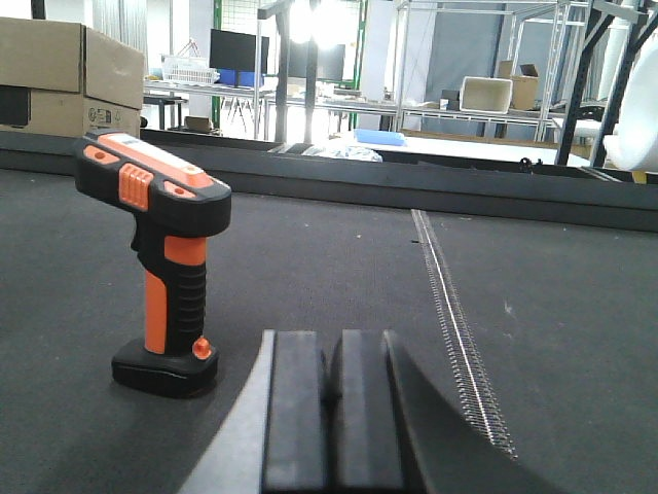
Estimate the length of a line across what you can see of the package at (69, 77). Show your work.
Real span: about 21.5 cm
Edge pixels: (65, 136), (74, 24)
Apparent span = sqrt((74 - 65)^2 + (136 - 24)^2) = 112 px
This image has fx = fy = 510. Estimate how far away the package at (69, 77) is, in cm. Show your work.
Distance from the camera = focal length * real span / apparent span = 510 * 21.5 / 112 = 97.9 cm
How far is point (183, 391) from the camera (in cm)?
37.9
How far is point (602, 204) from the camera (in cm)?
95.7
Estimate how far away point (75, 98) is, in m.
1.02
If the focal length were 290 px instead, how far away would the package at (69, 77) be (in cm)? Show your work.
Distance from the camera = focal length * real span / apparent span = 290 * 21.5 / 112 = 55.7 cm
